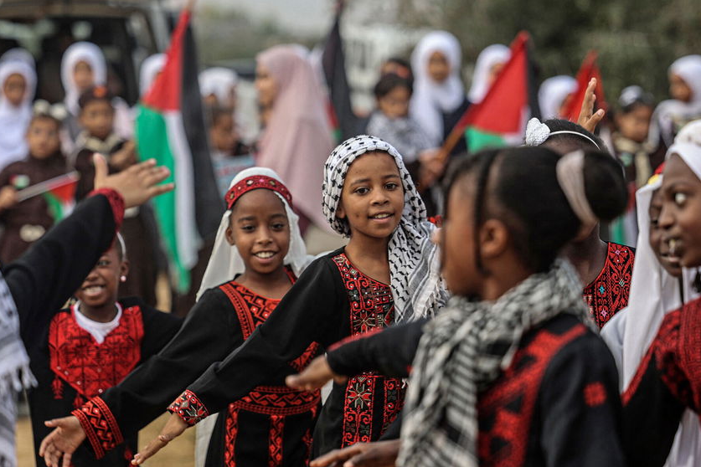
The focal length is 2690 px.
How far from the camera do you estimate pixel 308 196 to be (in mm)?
18570

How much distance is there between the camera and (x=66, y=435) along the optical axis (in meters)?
8.46

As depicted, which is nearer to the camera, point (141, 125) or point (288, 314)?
point (288, 314)

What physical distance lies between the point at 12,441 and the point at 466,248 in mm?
1923

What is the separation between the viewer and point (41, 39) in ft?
82.8

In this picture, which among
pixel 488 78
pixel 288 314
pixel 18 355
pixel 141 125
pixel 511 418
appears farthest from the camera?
pixel 488 78

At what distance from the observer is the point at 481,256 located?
17.9ft

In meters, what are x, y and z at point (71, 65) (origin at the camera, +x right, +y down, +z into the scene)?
(-2.30, -1.39, 22.23)

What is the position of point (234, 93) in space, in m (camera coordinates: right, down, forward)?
(-1.13, -1.36, 26.16)

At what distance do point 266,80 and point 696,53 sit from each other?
16.2 metres

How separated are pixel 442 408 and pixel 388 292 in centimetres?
300

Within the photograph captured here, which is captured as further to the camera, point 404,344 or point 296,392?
point 296,392

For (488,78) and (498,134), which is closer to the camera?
(498,134)

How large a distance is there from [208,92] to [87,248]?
16.4 m

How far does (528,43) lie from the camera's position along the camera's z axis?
1987 centimetres

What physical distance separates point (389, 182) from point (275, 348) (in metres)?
0.75

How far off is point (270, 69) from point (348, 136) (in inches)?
49.4

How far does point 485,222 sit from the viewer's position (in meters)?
5.41

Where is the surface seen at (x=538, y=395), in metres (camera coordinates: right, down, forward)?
(0.37, 0.32, 5.26)

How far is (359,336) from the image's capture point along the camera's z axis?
5917mm

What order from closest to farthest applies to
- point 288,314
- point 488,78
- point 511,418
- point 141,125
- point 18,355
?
point 511,418
point 18,355
point 288,314
point 141,125
point 488,78

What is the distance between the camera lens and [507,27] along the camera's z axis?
134 ft

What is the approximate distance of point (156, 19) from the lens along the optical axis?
77.9ft
